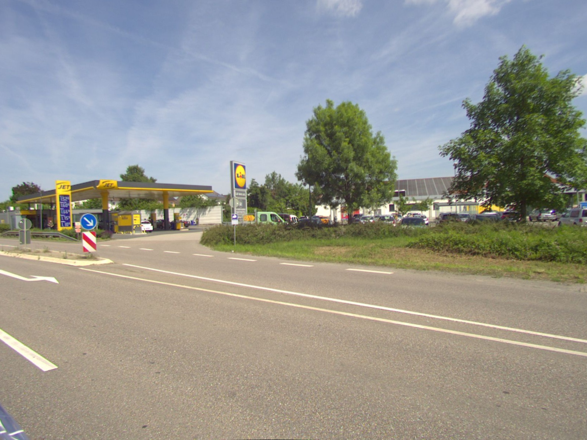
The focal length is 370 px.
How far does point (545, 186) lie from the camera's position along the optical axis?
17601 millimetres

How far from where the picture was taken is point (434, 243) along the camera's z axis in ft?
51.0

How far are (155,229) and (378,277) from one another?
50473mm

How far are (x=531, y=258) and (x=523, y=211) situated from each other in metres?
7.81

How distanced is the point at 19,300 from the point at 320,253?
12.5 meters

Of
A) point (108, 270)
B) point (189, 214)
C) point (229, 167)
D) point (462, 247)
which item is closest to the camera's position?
point (108, 270)

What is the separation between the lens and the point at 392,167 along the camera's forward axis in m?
20.5

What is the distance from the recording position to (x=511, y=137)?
854 inches

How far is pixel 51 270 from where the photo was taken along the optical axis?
11898mm

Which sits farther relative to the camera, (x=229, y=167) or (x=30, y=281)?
(x=229, y=167)

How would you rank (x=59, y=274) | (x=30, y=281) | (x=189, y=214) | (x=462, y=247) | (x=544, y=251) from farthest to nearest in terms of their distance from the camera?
(x=189, y=214) → (x=462, y=247) → (x=544, y=251) → (x=59, y=274) → (x=30, y=281)

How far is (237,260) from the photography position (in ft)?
48.8

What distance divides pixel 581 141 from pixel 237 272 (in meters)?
16.4

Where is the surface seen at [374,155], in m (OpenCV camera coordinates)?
(4.68, -3.69, 21.65)

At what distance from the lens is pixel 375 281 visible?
28.9 feet

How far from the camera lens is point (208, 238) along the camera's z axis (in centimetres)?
2415

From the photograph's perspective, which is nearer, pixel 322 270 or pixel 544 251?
pixel 322 270

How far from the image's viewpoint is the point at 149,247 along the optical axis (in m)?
23.7

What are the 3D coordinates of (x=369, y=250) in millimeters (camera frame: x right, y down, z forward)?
(3355, 1292, 16314)

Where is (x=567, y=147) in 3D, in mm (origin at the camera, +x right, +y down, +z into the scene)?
(12331, -3191, 17129)

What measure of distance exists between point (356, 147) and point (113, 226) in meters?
35.0

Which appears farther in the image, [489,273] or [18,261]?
[18,261]

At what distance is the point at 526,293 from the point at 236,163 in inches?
937
